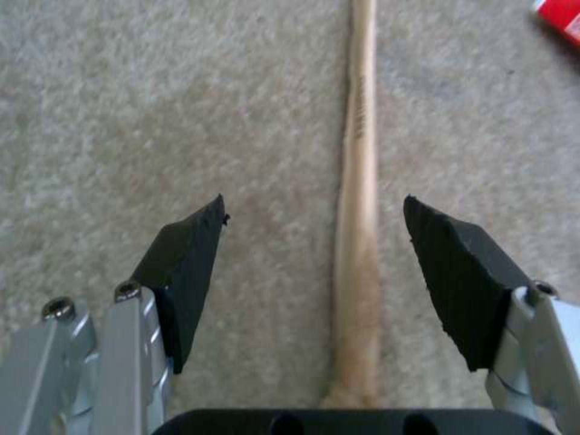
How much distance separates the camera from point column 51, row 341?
Roughly 7.3cm.
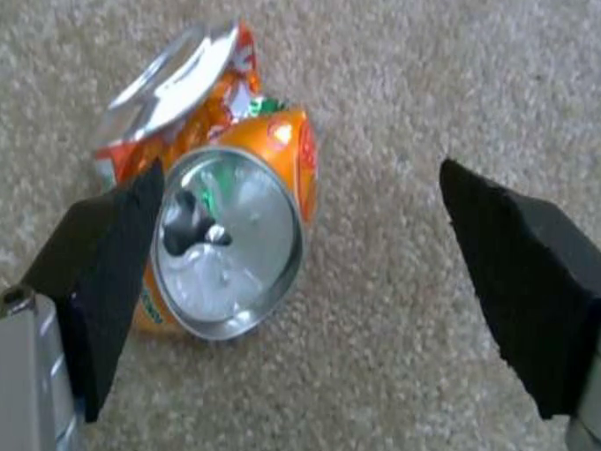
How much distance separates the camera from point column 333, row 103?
Roughly 19.3cm.
